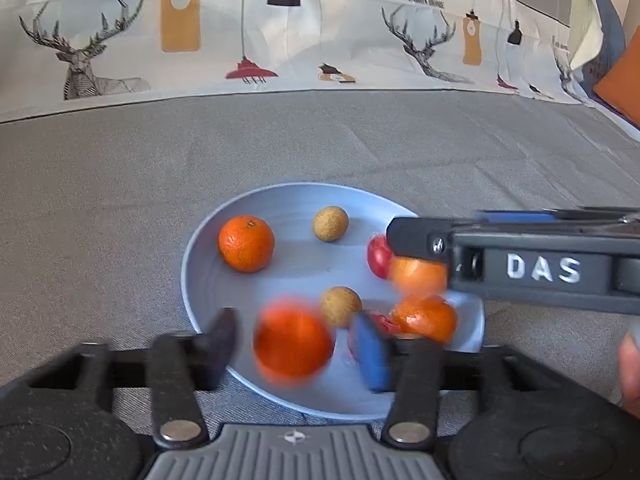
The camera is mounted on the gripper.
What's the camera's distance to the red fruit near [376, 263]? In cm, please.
27.2 centimeters.

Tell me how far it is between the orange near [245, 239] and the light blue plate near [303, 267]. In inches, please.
2.0 inches.

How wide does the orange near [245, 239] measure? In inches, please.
1.5 inches.

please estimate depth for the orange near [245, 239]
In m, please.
0.254 meters.

